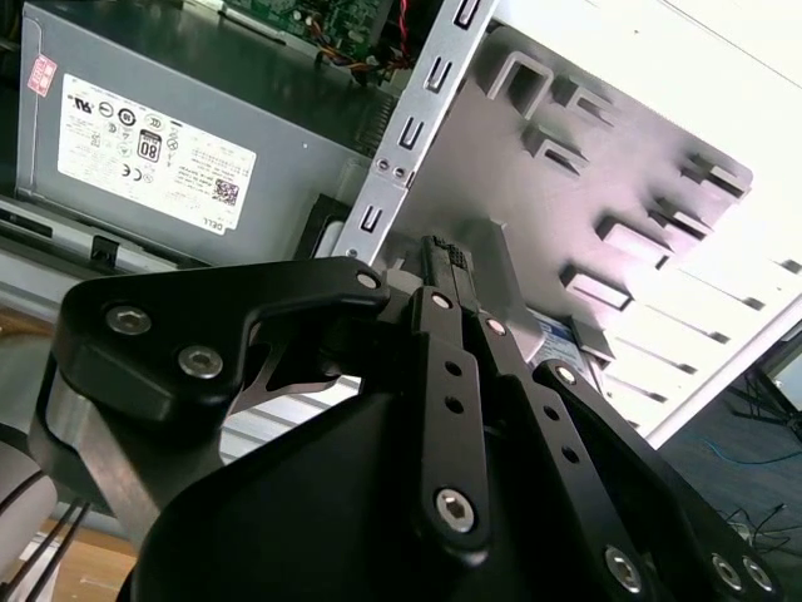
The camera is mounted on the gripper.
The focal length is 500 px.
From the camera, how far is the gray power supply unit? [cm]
approximately 19.9 cm
